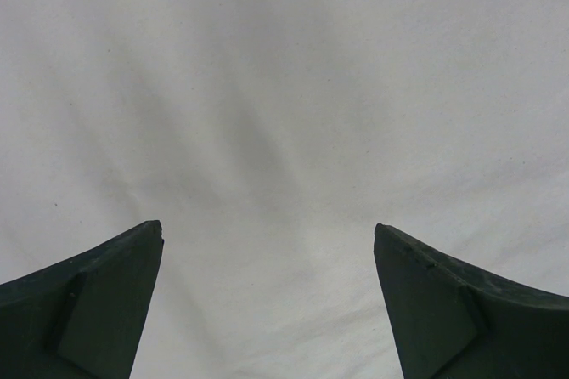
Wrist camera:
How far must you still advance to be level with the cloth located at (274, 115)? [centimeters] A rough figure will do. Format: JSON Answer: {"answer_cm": 9}
